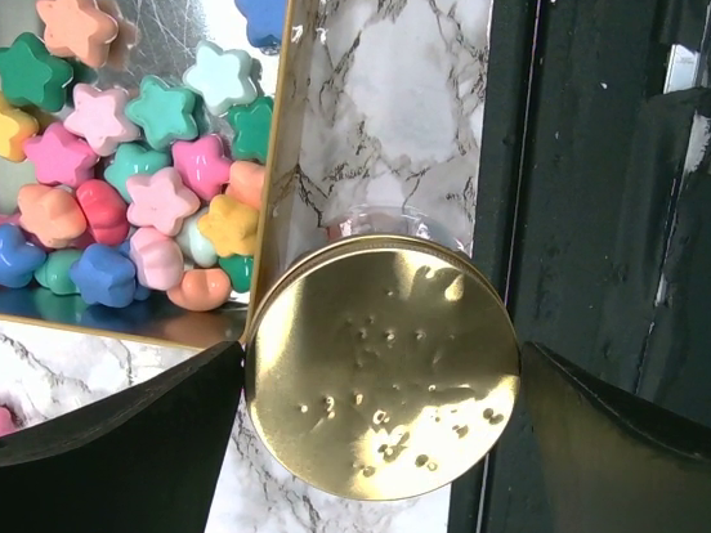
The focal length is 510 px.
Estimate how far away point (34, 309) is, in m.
0.168
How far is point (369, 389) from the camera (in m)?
0.149
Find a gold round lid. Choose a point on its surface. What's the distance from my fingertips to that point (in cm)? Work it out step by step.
Where the fingertips would meet: at (377, 354), depth: about 14.9 cm
Gold round lid: at (384, 366), depth: about 14.7 cm
Forward = object depth - fingertip depth = 14.7 - 14.9 = -0.2 cm
Right of the fingertips: about 0.2 cm
Down from the fingertips: about 0.3 cm
Straight-line distance = sqrt(forward^2 + right^2 + down^2) = sqrt((-0.2)^2 + 0.2^2 + 0.3^2) = 0.4 cm
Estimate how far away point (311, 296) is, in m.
0.140
